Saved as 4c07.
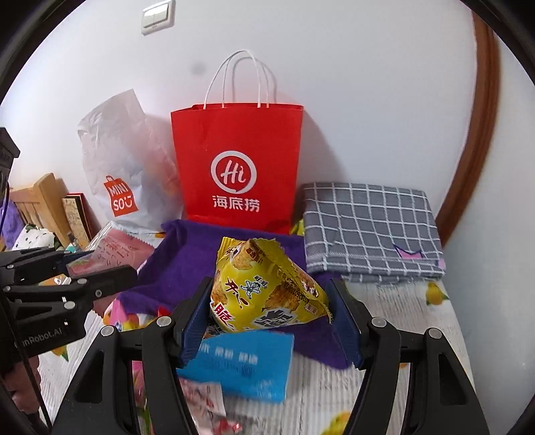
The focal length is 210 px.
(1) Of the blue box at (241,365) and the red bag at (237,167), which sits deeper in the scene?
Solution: the red bag
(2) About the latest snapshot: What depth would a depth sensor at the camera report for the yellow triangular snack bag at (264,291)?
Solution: 83mm
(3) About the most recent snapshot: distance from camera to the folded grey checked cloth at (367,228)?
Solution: 401mm
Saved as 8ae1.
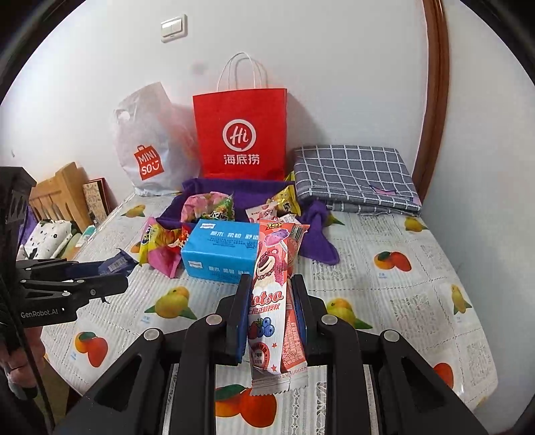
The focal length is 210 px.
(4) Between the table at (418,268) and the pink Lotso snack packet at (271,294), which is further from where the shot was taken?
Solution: the table
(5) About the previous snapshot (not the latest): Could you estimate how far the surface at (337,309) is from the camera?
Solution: 87mm
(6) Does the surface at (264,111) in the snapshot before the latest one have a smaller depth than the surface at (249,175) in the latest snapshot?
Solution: yes
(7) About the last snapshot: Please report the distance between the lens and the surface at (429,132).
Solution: 454mm
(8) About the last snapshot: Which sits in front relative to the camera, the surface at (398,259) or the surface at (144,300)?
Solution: the surface at (144,300)
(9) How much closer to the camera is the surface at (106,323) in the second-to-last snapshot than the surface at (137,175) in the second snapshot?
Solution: 260mm
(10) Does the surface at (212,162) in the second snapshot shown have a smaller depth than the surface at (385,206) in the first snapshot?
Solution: no
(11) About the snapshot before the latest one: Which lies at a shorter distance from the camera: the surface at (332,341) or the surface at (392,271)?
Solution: the surface at (332,341)
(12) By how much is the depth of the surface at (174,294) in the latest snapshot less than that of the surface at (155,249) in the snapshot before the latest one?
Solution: 63mm
